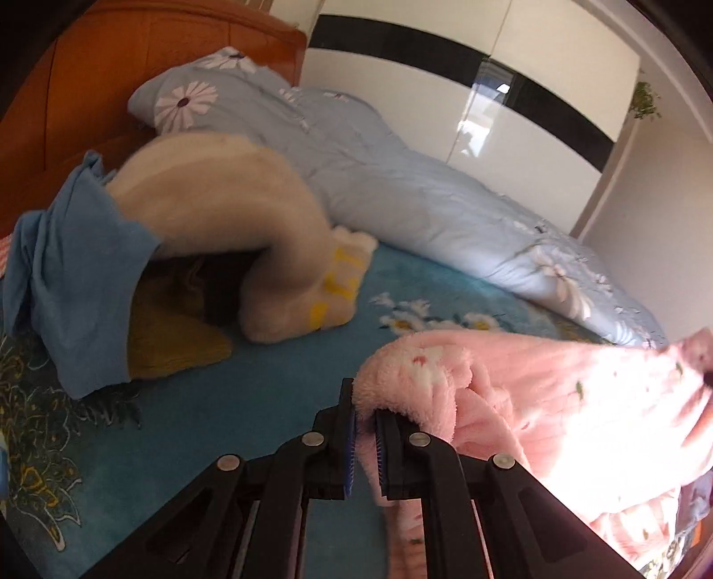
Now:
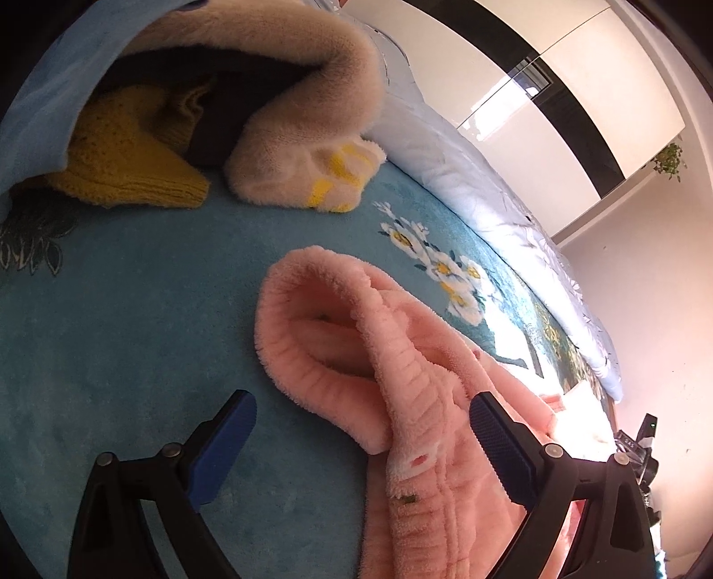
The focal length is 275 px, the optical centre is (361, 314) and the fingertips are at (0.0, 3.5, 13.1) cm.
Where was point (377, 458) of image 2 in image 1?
[391, 517]
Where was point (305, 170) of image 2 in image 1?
[299, 308]
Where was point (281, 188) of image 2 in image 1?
[285, 330]
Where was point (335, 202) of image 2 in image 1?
[332, 320]
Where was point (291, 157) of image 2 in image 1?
[283, 310]
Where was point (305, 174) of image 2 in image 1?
[301, 309]
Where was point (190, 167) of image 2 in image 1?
[211, 327]
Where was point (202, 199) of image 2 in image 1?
[229, 353]
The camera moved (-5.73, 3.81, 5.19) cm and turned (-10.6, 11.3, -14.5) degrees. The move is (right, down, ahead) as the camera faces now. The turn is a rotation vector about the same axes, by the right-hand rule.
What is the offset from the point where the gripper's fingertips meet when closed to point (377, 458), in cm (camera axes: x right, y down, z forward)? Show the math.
Same point in image 1: (391, 517)
Lens distortion: too large to triangulate
Estimated depth ≈ 13.8 cm
Right of the camera ≈ 0.9 cm
Down from the camera ≈ 8.0 cm
From the fingertips = (right, down, depth) − fingertips = (0.9, 8.0, 13.8) − (0.0, 3.5, 13.1) = (0.9, 4.5, 0.7) cm
Would the fingertips close on that exact spot? no
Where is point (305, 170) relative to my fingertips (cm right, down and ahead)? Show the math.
Same point in image 1: (299, 308)
Lens distortion: too large to triangulate
Estimated depth ≈ 19.6 cm
Right of the camera ≈ -4.5 cm
Down from the camera ≈ -11.6 cm
From the fingertips = (right, down, depth) − fingertips = (-4.5, -11.6, 19.6) − (0.0, 3.5, 13.1) = (-4.5, -15.1, 6.5) cm
Would the fingertips close on that exact spot? no
